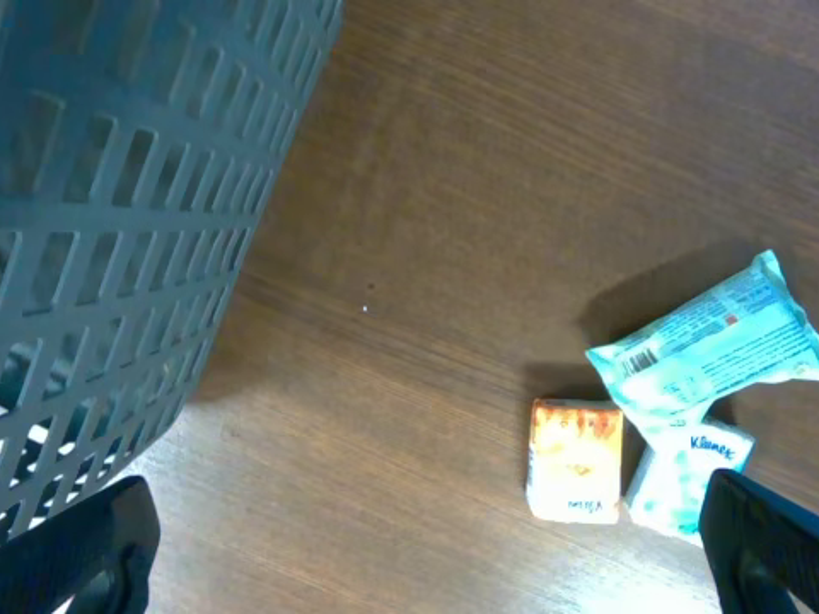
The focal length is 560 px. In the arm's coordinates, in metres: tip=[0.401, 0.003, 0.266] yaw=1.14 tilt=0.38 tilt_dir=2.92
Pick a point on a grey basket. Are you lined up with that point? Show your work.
Grey basket: at (92, 118)
Where the gripper would land: (468, 325)
Offset right in the image ~ -0.105 m
Offset up in the image ~ 0.083 m
Image right, in the arm's axes = (cos(yaw), sin(yaw)) = (cos(1.14), sin(1.14)) = (0.418, 0.909)
Image up, in the arm's axes = (-sin(yaw), cos(yaw)) = (-0.909, 0.418)
Move = offset right * image right + offset up * image up = -0.105 * (0.418, 0.909) + 0.083 * (-0.909, 0.418) = (-0.119, -0.061) m
New position = tip + move = (0.401, 0.003) + (-0.119, -0.061) = (0.282, -0.058) m
Length of the move = sqrt((-0.119)**2 + (-0.061)**2) = 0.134 m
Lined up (within 0.02 m)? 0.134 >= 0.02, so no
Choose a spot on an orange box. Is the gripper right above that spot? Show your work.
Orange box: at (574, 476)
Where the gripper would land: (468, 325)
Offset right in the image ~ 0.068 m
Offset up in the image ~ -0.092 m
Image right, in the arm's axes = (cos(yaw), sin(yaw)) = (cos(1.14), sin(1.14)) = (0.418, 0.909)
Image up, in the arm's axes = (-sin(yaw), cos(yaw)) = (-0.909, 0.418)
Move = offset right * image right + offset up * image up = 0.068 * (0.418, 0.909) + (-0.092) * (-0.909, 0.418) = (0.112, 0.023) m
New position = tip + move = (0.401, 0.003) + (0.112, 0.023) = (0.513, 0.026) m
Length of the move = sqrt(0.112**2 + 0.023**2) = 0.114 m
Lined up (within 0.02 m)? 0.114 >= 0.02, so no
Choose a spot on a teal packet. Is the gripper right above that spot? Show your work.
Teal packet: at (736, 340)
Where the gripper would land: (468, 325)
Offset right in the image ~ 0.156 m
Offset up in the image ~ -0.002 m
Image right, in the arm's axes = (cos(yaw), sin(yaw)) = (cos(1.14), sin(1.14)) = (0.418, 0.909)
Image up, in the arm's axes = (-sin(yaw), cos(yaw)) = (-0.909, 0.418)
Move = offset right * image right + offset up * image up = 0.156 * (0.418, 0.909) + (-0.002) * (-0.909, 0.418) = (0.067, 0.141) m
New position = tip + move = (0.401, 0.003) + (0.067, 0.141) = (0.468, 0.144) m
Length of the move = sqrt(0.067**2 + 0.141**2) = 0.156 m
Lined up (within 0.02 m)? 0.156 >= 0.02, so no
